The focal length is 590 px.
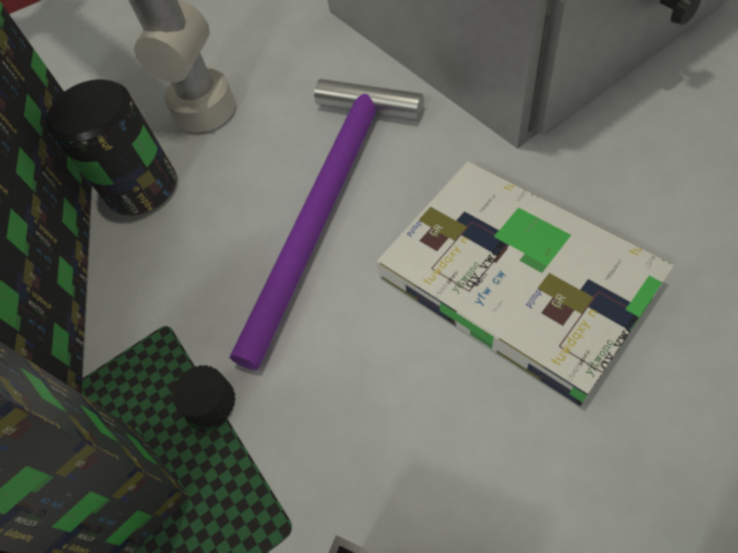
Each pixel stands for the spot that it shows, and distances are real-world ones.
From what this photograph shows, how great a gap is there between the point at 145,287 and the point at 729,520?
0.485 m

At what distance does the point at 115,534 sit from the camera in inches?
15.21

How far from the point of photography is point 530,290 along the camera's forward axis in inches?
18.09

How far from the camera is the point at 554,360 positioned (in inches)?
16.86

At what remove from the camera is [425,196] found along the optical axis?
551mm

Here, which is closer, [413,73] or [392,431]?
[392,431]

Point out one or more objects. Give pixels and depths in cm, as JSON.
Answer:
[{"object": "can", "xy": [112, 146], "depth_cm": 50.5}, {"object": "hammer", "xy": [318, 205], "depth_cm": 53.0}, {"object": "cap", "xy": [204, 395], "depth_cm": 44.5}, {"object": "book", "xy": [525, 278], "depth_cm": 46.6}]

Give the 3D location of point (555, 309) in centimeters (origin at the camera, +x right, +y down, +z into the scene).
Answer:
(14.1, 2.5, 44.9)

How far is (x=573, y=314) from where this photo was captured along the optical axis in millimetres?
445

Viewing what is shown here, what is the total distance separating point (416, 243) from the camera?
495 mm

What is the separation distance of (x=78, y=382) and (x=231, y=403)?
0.134 metres

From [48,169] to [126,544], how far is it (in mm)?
325

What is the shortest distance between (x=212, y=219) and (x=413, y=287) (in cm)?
21.5

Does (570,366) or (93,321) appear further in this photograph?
(93,321)

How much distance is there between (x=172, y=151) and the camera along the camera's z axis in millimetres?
622

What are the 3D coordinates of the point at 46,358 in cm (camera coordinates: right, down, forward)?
(-24.4, 6.2, 44.9)

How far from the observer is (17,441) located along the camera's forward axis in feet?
0.898

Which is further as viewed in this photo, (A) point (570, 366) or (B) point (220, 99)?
(B) point (220, 99)
